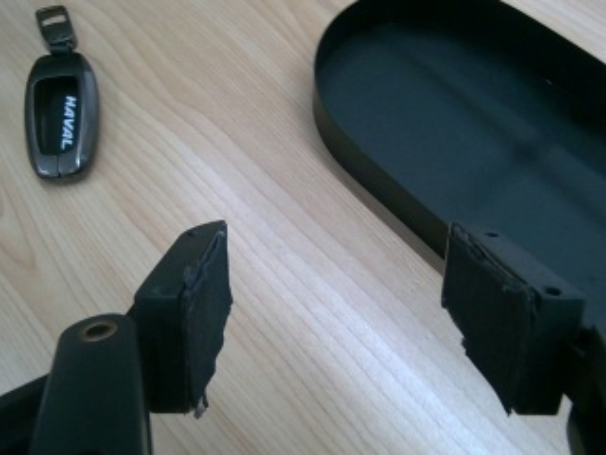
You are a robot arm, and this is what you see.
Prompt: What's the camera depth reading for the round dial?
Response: I'd need a view that shows the round dial, and this one doesn't.

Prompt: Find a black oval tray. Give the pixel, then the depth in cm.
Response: (508, 133), 26.1 cm

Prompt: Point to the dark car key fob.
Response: (63, 116)

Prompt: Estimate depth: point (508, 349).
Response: The estimated depth of point (508, 349) from the camera is 7.2 cm.

